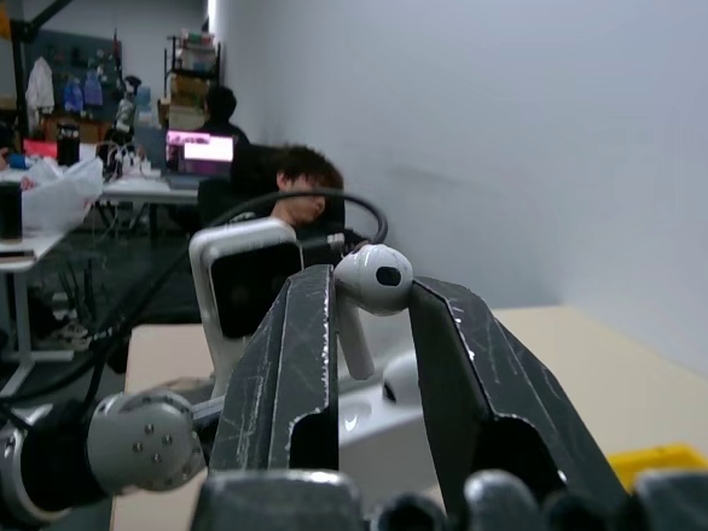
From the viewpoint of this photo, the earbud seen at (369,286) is 9.8 cm away.
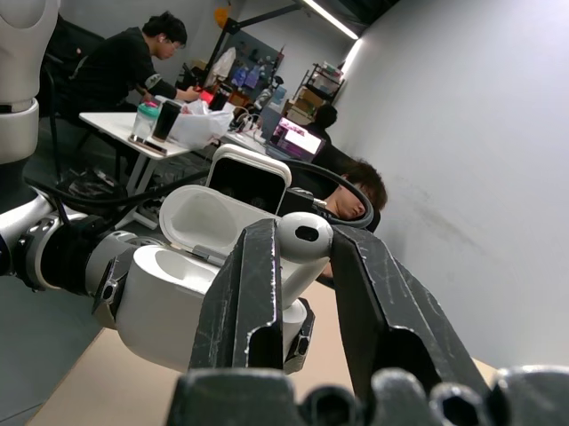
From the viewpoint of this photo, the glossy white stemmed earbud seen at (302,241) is 9.6 cm away.
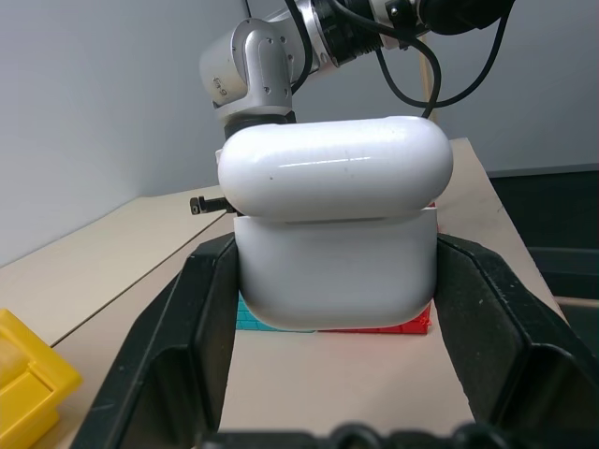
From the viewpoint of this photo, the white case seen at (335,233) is 8.5 cm away.
